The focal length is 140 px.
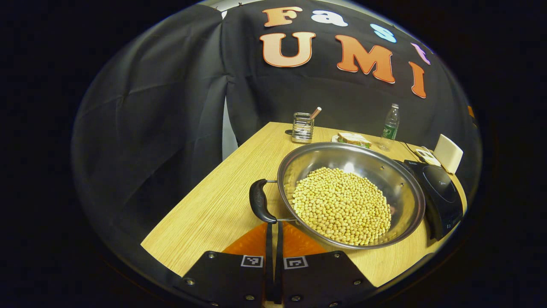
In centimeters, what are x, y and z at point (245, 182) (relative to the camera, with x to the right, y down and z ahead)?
(-6.3, 6.4, 29.3)

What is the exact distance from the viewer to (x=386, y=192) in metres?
0.222

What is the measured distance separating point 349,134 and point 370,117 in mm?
322

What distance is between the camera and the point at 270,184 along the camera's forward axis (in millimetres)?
285

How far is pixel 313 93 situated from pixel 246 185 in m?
0.663

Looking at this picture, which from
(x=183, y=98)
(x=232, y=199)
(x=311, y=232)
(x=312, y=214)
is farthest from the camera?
(x=183, y=98)

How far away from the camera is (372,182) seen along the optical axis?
26.2 centimetres

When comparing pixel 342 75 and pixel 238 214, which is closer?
pixel 238 214

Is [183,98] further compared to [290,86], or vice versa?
[290,86]

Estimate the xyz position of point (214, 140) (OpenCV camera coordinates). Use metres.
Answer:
(-0.340, -0.104, 0.725)

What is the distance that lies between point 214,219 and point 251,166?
18.7 cm

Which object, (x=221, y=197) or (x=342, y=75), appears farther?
(x=342, y=75)

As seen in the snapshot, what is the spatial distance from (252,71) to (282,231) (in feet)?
2.915

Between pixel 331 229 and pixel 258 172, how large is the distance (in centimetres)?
21.9

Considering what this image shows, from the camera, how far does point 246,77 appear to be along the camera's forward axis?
2.321ft

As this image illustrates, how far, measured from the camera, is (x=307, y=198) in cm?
23.5

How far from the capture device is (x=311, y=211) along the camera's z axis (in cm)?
20.6

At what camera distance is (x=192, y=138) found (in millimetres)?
605

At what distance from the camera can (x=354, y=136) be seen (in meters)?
0.481

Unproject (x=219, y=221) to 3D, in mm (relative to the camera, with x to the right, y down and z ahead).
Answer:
(-92, 123, 190)

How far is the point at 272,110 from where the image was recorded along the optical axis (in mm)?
796

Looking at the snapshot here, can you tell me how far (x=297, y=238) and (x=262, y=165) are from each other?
0.877 ft

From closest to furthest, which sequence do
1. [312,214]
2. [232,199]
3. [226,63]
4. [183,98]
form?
[312,214] → [232,199] → [183,98] → [226,63]
